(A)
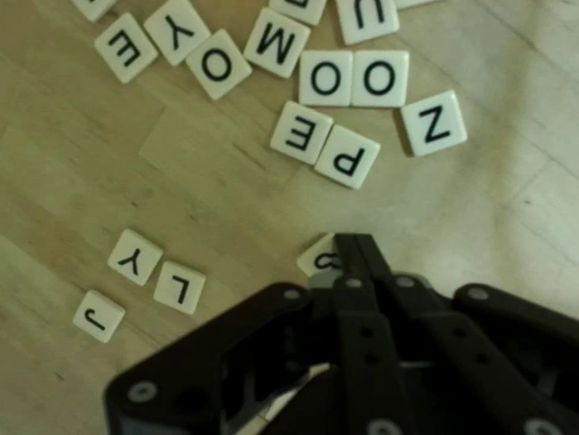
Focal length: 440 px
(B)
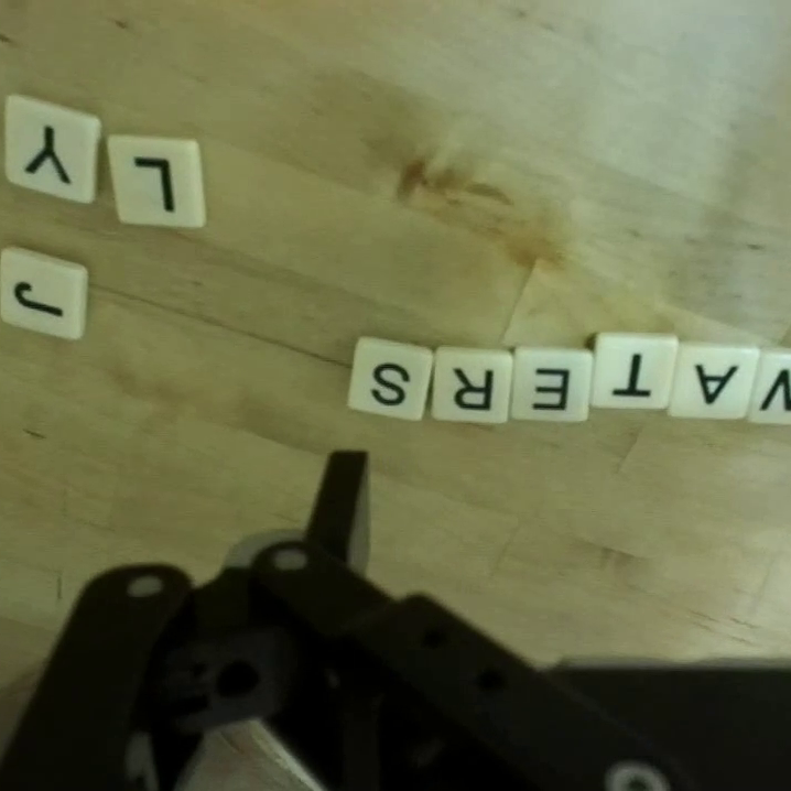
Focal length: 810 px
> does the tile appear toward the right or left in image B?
left
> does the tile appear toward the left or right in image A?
right
